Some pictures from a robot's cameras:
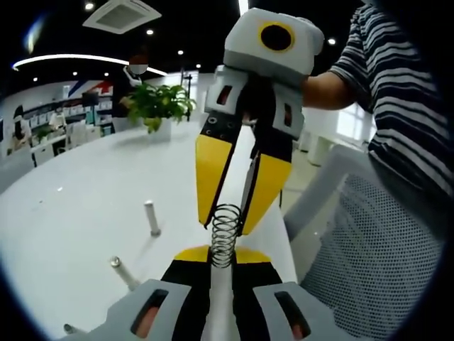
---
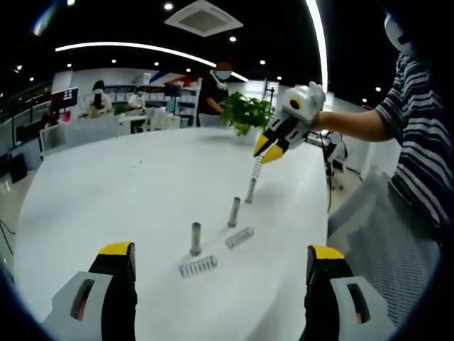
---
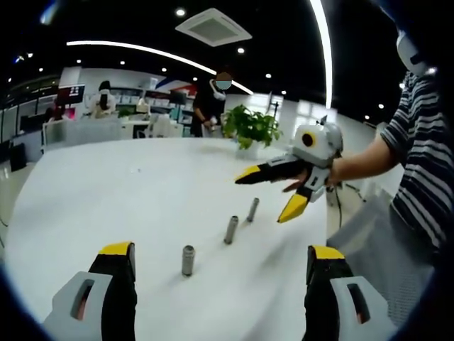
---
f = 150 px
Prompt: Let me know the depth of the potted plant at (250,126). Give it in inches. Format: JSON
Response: {"estimate_in": 33.4}

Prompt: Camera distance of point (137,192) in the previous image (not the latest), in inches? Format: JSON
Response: {"estimate_in": 12.4}

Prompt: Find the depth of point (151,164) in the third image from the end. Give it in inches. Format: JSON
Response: {"estimate_in": 17.2}

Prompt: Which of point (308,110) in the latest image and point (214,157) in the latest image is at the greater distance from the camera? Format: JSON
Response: {"estimate": "point (308,110) in the latest image"}

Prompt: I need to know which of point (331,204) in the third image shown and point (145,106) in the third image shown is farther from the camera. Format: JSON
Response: {"estimate": "point (145,106) in the third image shown"}

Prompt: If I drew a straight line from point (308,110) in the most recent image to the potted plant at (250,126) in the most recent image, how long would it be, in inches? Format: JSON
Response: {"estimate_in": 169.8}

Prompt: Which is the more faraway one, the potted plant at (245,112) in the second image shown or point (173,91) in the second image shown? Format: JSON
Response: {"estimate": "point (173,91) in the second image shown"}

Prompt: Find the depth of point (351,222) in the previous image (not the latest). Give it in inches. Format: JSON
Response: {"estimate_in": 9.7}

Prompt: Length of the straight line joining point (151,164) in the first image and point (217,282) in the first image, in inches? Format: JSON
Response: {"estimate_in": 16.0}

